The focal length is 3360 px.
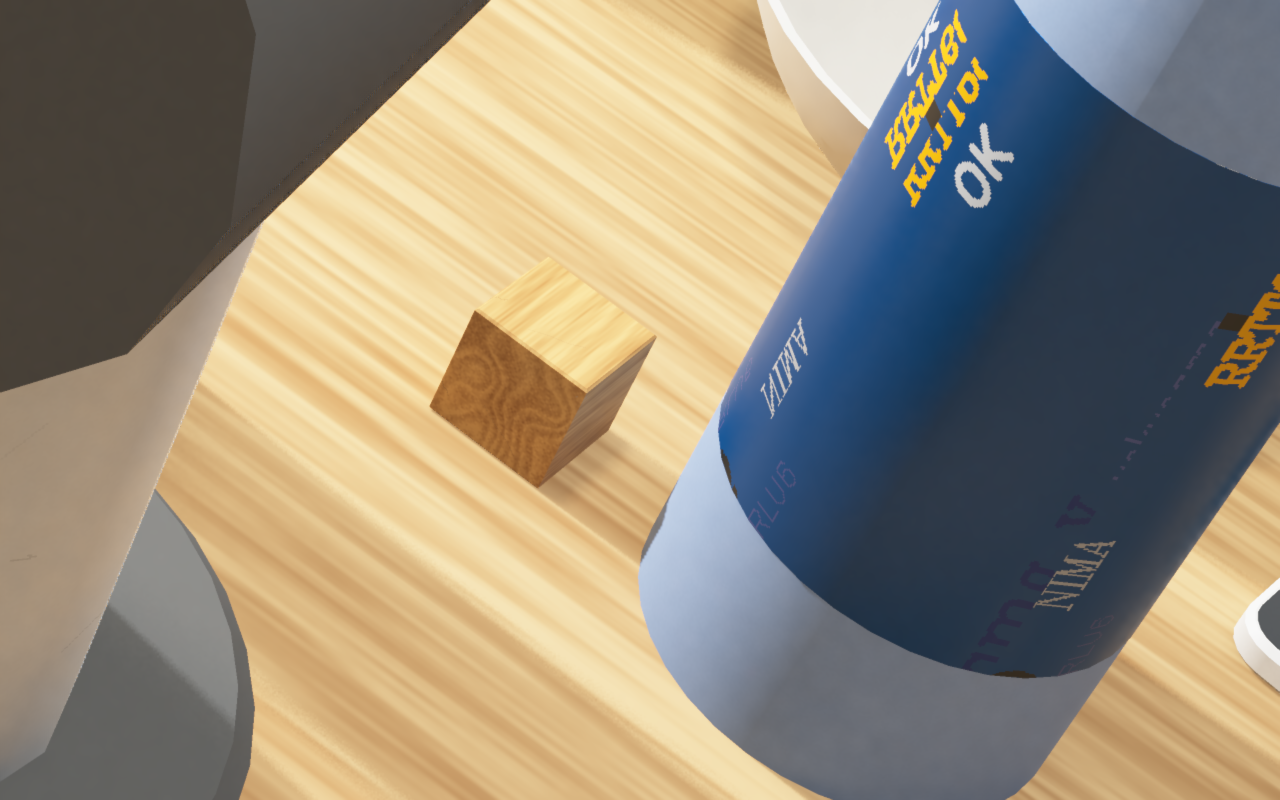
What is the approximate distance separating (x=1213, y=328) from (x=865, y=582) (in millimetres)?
82

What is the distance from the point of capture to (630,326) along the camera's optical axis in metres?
0.65

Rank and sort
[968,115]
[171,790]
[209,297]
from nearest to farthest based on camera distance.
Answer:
[209,297] < [171,790] < [968,115]

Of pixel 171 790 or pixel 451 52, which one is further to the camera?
pixel 451 52

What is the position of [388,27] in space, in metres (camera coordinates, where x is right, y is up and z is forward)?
(-0.029, 0.043, 0.392)

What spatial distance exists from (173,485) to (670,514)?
0.09 metres

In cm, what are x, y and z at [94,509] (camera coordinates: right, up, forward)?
(-7.5, -1.5, 46.0)

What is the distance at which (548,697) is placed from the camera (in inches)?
23.97

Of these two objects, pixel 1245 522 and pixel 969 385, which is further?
pixel 1245 522

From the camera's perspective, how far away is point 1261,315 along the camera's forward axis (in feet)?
1.79

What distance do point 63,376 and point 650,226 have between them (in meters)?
0.30

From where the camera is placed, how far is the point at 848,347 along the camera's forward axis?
0.58m

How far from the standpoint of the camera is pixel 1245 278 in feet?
1.76

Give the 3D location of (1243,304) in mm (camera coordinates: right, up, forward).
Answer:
(97, 15, 542)

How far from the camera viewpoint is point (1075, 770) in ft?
2.13

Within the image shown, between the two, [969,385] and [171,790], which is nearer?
[171,790]

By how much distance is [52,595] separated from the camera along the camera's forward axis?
0.47 meters

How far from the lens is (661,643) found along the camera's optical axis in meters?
0.63

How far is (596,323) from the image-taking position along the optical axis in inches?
25.54

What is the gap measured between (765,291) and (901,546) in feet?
0.50

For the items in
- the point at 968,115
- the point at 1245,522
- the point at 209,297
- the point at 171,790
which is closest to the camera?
the point at 209,297

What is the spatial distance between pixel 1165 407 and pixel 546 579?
133 millimetres

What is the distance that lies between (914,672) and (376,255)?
155 millimetres
